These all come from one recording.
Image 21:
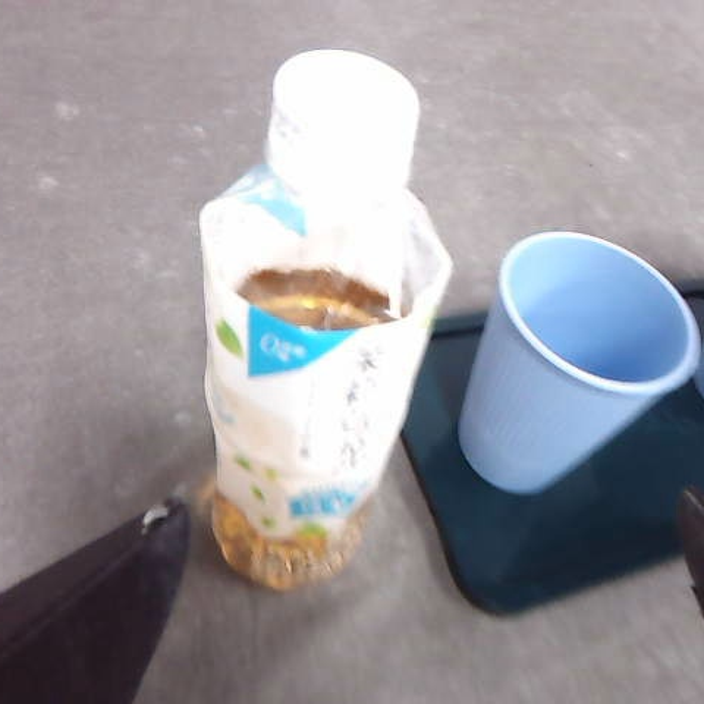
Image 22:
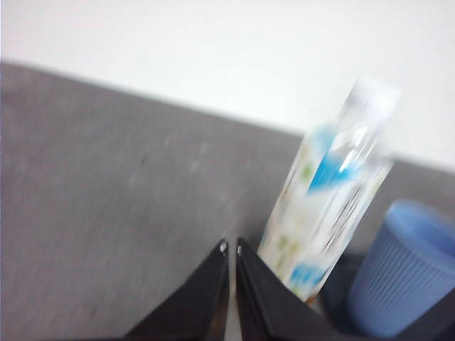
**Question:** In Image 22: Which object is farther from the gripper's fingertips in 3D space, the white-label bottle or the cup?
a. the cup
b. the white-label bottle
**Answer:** a.

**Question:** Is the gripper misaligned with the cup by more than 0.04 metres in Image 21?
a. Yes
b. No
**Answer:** a.

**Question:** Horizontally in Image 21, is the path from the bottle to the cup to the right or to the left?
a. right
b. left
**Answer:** a.

